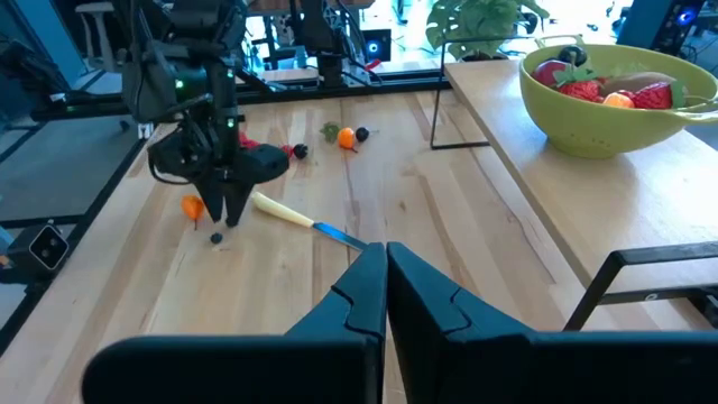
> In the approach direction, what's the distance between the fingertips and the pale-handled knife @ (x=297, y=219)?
Something like 35.8 cm.
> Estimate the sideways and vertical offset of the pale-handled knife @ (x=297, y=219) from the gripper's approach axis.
It's 9.1 cm to the left and 14.2 cm down.
